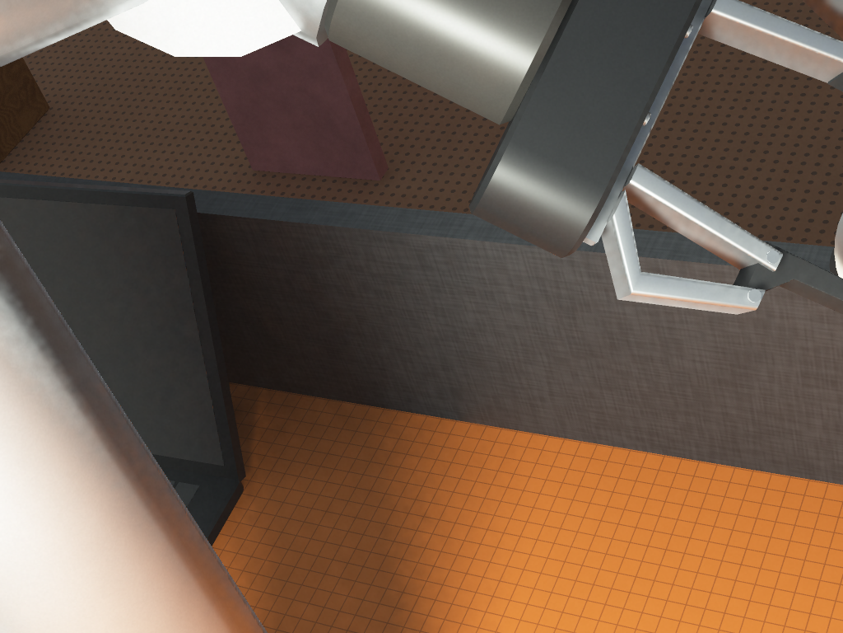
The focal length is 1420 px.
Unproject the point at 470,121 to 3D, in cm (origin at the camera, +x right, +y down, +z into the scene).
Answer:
(8.4, -33.2, 242.3)

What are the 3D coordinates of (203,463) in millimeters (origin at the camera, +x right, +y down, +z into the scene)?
(-139, 93, 904)

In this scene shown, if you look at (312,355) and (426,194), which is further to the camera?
(426,194)

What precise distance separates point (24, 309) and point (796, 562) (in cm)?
50.0

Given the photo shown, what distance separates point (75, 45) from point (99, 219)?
2.265m

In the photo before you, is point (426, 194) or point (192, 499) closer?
point (192, 499)

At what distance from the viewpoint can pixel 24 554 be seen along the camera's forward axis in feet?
1.353

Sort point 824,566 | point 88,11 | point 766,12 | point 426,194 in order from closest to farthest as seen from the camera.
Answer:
point 88,11
point 766,12
point 824,566
point 426,194

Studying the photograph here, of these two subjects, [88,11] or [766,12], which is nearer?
[88,11]

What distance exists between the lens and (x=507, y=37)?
475 millimetres

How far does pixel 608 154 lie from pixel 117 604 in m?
0.216

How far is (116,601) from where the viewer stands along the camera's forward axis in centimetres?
44.0

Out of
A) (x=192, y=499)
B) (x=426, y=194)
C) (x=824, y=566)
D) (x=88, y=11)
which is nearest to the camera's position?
(x=88, y=11)

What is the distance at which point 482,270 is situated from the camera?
30.81 inches

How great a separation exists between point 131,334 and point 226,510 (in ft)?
0.410

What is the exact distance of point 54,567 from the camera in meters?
0.419

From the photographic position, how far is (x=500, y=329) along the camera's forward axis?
2.670 feet

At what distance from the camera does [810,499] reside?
30.93 inches

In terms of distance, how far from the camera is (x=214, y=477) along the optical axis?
90.3 centimetres

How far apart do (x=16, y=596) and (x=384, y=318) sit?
17.65 inches

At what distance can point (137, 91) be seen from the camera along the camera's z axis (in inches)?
109.92

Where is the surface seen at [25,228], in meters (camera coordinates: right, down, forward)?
(-0.248, -0.055, 0.888)

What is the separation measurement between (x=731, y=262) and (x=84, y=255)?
481mm
